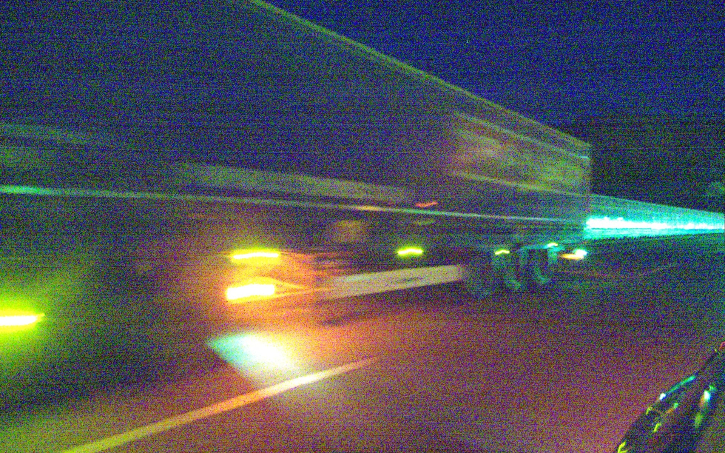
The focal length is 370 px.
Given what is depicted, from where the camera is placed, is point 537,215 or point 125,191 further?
point 537,215

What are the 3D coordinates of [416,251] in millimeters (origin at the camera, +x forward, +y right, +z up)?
(6781, 1062, -507)

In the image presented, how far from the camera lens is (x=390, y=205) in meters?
5.57

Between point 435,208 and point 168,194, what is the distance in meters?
4.12

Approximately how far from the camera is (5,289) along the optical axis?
2971 mm

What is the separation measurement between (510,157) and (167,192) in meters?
6.83

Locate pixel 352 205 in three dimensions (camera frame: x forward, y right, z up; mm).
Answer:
(5080, -77, 217)

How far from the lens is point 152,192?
3497 millimetres

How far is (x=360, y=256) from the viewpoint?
6019 mm

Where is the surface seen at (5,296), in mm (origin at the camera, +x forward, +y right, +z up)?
(2924, -2752, -558)

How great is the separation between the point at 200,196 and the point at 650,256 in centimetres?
2149

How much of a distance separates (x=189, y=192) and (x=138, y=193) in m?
0.46

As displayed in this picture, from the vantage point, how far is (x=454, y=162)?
6.70 metres

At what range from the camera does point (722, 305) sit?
7073mm

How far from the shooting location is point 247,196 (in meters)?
4.11

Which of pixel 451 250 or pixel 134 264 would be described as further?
pixel 451 250

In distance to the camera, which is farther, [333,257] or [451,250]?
[451,250]

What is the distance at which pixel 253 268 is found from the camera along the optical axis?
4.82 metres

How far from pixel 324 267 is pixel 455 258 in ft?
10.9

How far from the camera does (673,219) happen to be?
52.1 m

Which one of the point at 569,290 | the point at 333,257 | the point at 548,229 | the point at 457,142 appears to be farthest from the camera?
the point at 548,229

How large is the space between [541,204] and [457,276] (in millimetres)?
3571

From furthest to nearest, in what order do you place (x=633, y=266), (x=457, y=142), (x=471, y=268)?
(x=633, y=266), (x=471, y=268), (x=457, y=142)
